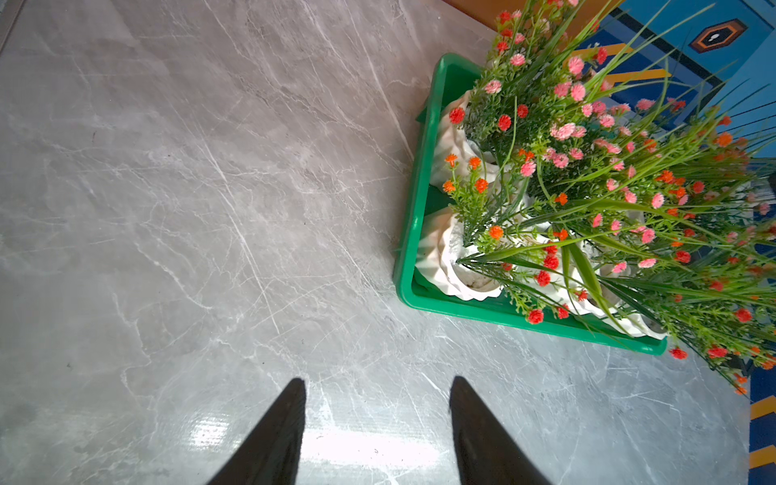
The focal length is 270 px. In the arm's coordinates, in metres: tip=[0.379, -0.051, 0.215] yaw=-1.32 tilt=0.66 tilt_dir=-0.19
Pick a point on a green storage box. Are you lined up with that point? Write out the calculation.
Green storage box: pixel (456, 73)
Spot straight below the gripper: (320, 313)
Error right in the picture ≈ 0.131 m
Error up in the picture ≈ 0.237 m
Picture right, in the arm's axes = (cos(yaw), sin(yaw)) = (cos(-1.32), sin(-1.32)) = (0.248, -0.969)
Picture up, in the arm's axes = (-sin(yaw), cos(yaw)) = (0.969, 0.248)
Move = error right × picture right + error up × picture up = 0.131 × (0.248, -0.969) + 0.237 × (0.969, 0.248) = (0.262, -0.068) m
Target = tip + move = (0.379, -0.051) + (0.262, -0.068) = (0.641, -0.119) m
Distance to move = √(0.262² + (-0.068)²) = 0.271 m
Lined up (within 0.02 m)? 0.271 ≥ 0.02, so no
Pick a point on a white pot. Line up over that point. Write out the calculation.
White pot: pixel (440, 248)
Spot straight below the gripper: (320, 313)
Error right in the picture ≈ 0.097 m
Error up in the picture ≈ 0.059 m
Picture right, in the arm's axes = (cos(yaw), sin(yaw)) = (cos(-1.32), sin(-1.32)) = (0.248, -0.969)
Picture up, in the arm's axes = (-sin(yaw), cos(yaw)) = (0.969, 0.248)
Move = error right × picture right + error up × picture up = 0.097 × (0.248, -0.969) + 0.059 × (0.969, 0.248) = (0.081, -0.079) m
Target = tip + move = (0.379, -0.051) + (0.081, -0.079) = (0.460, -0.130) m
Distance to move = √(0.081² + (-0.079)²) = 0.113 m
Lined up already (within 0.02 m)? 0.113 ≥ 0.02, so no
